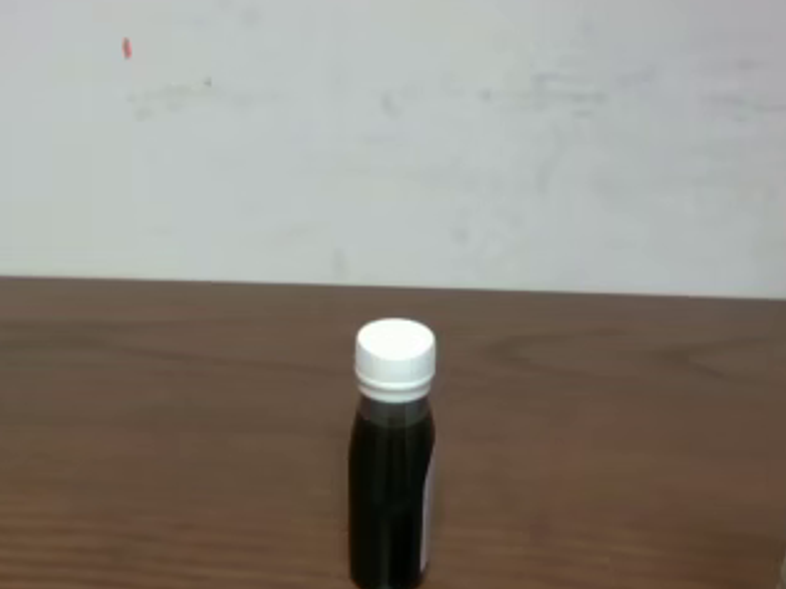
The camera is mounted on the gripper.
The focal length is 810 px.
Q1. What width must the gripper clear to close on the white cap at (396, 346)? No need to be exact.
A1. 1 inch

